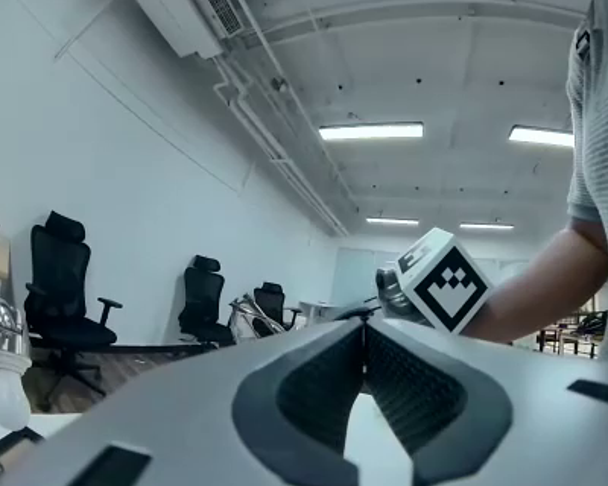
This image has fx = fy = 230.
(1) From this vantage point, how far off is the spot at (240, 128)? In cm, please. Use a full sentence.
Solution: Along the camera's viewing axis, the spot at (240, 128) is 315 cm out.
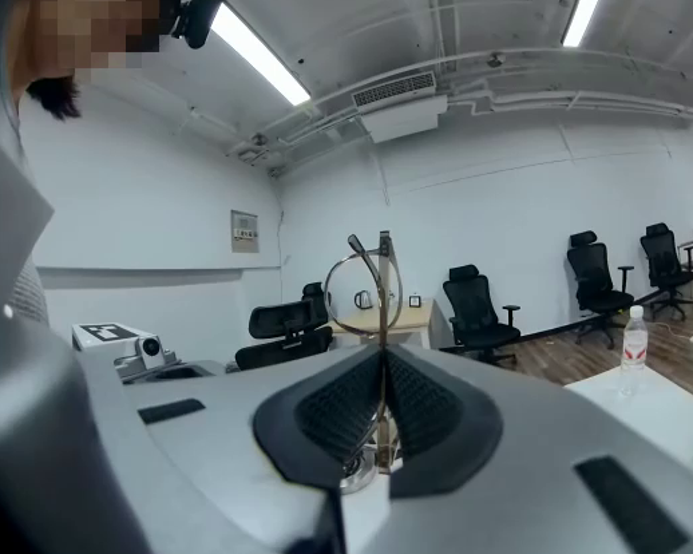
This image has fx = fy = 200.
(2) From this vantage point, how far off is the spot at (545, 260)? In cm, please. Use a full sentence.
Solution: Along the camera's viewing axis, the spot at (545, 260) is 169 cm out.
